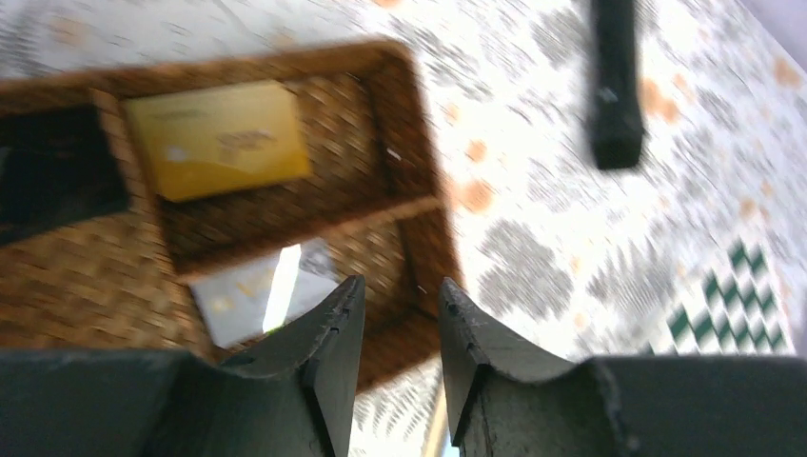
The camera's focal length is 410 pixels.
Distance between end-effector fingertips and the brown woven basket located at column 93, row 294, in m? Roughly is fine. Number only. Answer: 0.20
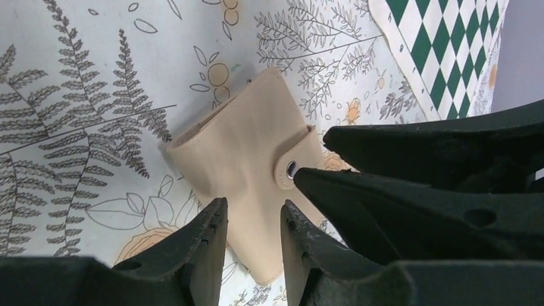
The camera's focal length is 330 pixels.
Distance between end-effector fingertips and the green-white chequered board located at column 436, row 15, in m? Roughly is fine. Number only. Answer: 0.31
